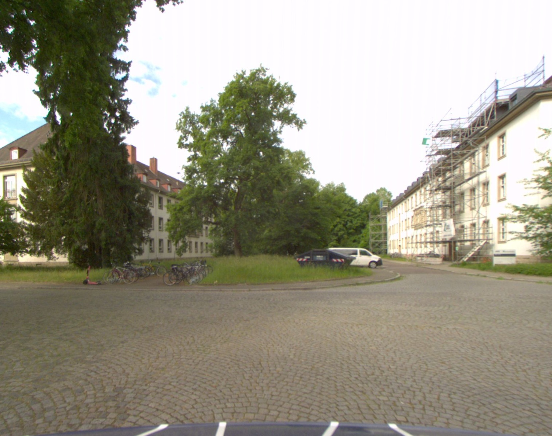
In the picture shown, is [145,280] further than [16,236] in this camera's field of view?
No

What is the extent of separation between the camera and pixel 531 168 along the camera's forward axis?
27493mm

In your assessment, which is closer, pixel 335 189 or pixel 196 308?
pixel 196 308

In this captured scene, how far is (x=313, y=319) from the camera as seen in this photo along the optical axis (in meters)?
7.87

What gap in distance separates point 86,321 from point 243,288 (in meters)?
8.55

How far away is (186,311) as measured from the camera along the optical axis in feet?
29.3

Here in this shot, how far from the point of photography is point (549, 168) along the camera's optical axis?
2234 cm

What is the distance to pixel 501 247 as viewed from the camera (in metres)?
31.4

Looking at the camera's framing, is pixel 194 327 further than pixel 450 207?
No

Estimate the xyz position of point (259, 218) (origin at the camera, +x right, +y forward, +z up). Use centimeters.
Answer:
(-241, 4110, -11)

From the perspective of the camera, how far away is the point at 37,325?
7.02m

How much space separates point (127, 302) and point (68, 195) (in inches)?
629

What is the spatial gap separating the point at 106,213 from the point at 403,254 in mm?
58700

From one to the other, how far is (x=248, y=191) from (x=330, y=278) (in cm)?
1821

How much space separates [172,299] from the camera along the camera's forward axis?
442 inches

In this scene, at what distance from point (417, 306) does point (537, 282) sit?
1248 cm

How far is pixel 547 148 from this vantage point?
26.3m

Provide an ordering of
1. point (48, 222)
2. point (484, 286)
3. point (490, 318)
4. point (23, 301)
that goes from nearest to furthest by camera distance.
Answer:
point (490, 318), point (23, 301), point (484, 286), point (48, 222)

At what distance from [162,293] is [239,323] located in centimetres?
810

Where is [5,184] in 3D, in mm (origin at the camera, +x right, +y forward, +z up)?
(-31143, 34122, 4013)

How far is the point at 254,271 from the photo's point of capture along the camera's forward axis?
1756 centimetres

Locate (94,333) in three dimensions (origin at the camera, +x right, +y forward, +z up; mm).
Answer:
(-3893, 6299, -2437)

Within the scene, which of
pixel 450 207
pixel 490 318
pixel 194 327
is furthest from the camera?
pixel 450 207
